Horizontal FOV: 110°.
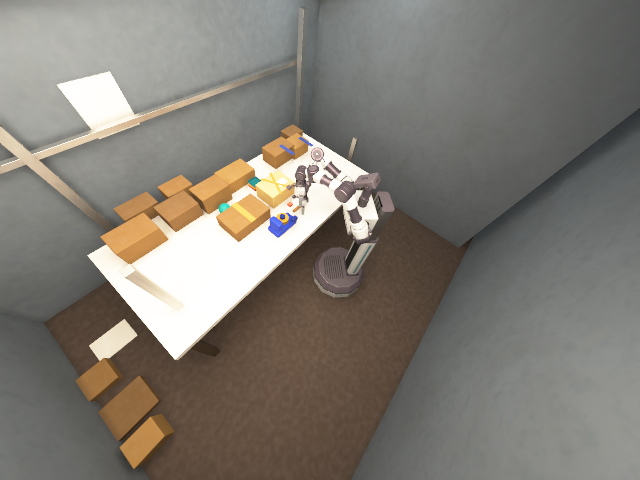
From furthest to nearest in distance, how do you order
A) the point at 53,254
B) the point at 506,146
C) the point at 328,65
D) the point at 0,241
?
the point at 328,65
the point at 506,146
the point at 53,254
the point at 0,241

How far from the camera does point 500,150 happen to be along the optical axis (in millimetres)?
2094

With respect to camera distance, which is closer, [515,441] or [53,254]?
[515,441]

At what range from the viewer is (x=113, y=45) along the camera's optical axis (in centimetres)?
135.4

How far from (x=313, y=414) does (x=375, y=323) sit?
0.992 meters

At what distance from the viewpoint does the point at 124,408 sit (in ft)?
5.733

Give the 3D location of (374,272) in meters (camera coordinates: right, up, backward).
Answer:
(0.649, -0.387, -2.698)

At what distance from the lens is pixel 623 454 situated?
61.9 cm

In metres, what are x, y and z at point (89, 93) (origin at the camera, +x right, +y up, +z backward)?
(-1.414, 0.899, -1.389)

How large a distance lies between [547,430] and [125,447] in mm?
2393

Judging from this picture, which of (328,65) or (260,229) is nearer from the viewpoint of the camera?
(260,229)

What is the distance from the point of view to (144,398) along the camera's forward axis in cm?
179.3

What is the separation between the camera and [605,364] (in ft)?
2.607

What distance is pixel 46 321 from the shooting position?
2.033 meters

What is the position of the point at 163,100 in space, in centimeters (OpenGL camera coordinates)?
(-119.1, 106.1, -172.3)

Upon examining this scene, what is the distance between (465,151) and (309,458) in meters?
3.069

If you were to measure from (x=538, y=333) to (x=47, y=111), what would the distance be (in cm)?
292.8

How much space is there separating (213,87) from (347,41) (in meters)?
1.466

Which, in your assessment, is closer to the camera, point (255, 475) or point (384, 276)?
point (255, 475)

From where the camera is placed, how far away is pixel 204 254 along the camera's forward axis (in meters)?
1.744

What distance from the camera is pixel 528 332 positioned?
1.188 metres

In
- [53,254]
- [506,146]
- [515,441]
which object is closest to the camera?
[515,441]

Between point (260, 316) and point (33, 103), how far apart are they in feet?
6.839
